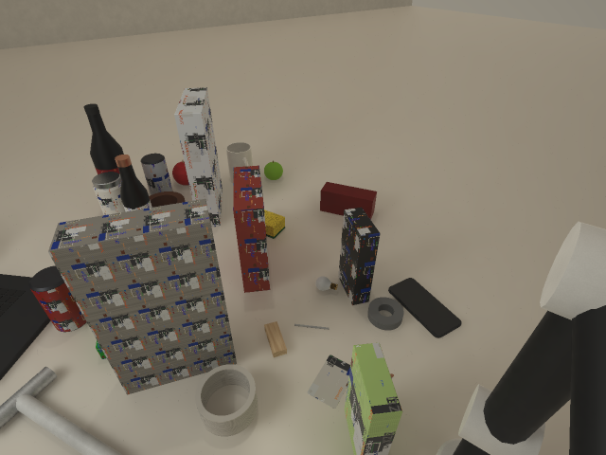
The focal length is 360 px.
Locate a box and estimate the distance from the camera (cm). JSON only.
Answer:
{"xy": [371, 402], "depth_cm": 42.8}

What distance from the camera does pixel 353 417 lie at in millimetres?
524

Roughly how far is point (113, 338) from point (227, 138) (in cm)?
105.3

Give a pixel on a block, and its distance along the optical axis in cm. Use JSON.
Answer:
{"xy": [347, 199], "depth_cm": 99.4}

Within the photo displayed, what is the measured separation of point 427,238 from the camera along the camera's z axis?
952mm

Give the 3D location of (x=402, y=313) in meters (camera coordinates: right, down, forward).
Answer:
(0.200, 0.172, 0.731)

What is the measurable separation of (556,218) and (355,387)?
865 millimetres

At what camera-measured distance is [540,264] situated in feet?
2.864

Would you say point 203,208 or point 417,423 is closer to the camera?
point 203,208

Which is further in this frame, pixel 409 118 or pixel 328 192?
pixel 409 118

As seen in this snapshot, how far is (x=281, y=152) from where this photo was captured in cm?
135.7

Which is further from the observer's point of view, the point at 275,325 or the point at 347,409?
the point at 275,325

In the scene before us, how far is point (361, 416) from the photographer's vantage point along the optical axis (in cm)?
47.5

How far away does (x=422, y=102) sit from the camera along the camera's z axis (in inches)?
70.99

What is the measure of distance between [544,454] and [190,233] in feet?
1.993

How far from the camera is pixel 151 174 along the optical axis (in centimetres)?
104.3

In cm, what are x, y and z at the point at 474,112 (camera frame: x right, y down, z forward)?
(80.0, -53.6, 170.0)

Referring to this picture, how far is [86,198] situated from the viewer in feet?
3.604

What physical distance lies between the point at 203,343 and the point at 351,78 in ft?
6.348
